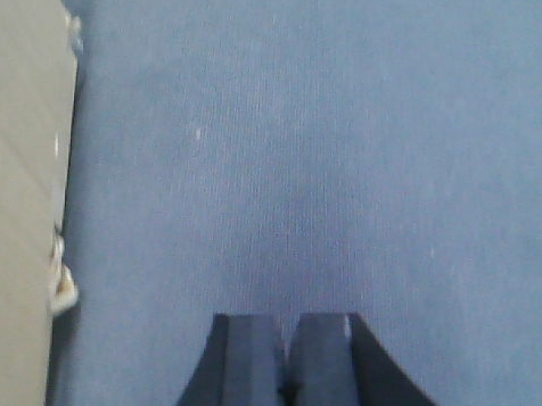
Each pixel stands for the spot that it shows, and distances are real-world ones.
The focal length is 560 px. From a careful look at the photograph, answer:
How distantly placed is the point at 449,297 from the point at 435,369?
0.044m

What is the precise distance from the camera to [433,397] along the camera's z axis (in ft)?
1.066

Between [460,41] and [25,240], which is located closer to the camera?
[25,240]

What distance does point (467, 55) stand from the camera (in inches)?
17.30

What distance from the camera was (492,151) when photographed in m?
0.392

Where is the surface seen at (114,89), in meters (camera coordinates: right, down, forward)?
(-0.129, -0.094, 0.466)

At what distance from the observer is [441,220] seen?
371 mm

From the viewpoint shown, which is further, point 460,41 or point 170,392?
point 460,41

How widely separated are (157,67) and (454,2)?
0.250 metres

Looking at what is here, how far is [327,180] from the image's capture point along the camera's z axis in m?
0.396

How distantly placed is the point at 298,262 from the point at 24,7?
232mm

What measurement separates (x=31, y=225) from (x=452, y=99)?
0.306 metres

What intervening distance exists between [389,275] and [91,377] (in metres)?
0.189

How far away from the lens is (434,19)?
458 mm

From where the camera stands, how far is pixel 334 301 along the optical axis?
1.166 feet

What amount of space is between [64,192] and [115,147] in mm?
50

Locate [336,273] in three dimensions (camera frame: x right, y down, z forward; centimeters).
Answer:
(4.2, 4.6, 36.0)

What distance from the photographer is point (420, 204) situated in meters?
0.380

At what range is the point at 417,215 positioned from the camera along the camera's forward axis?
1.230 ft

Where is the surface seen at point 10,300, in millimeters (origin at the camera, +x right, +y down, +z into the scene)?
(-131, 50, 287)
